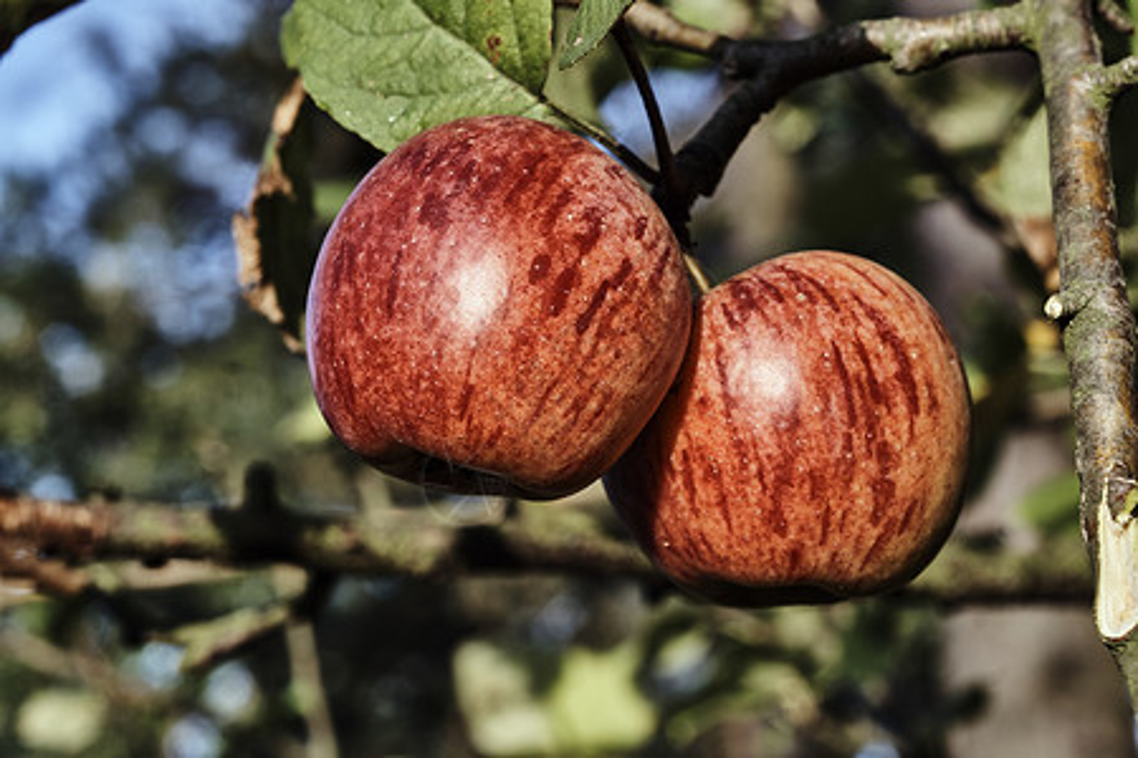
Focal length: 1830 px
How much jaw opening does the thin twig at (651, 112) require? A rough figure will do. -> about 3mm
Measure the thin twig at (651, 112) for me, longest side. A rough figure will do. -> about 45mm
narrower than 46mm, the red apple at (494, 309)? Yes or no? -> no
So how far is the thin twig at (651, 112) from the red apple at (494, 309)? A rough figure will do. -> about 55mm
